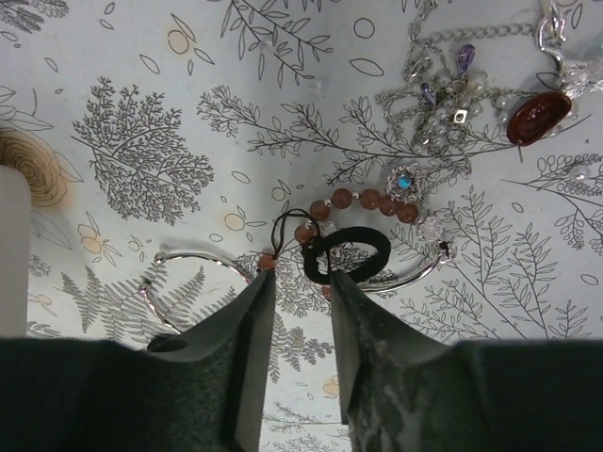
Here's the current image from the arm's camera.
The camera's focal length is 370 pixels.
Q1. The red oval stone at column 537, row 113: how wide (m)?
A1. 0.012 metres.

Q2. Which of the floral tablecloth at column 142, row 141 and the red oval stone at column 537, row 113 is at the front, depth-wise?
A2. The red oval stone.

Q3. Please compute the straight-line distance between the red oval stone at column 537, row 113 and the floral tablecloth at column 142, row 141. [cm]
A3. 14.1 centimetres.

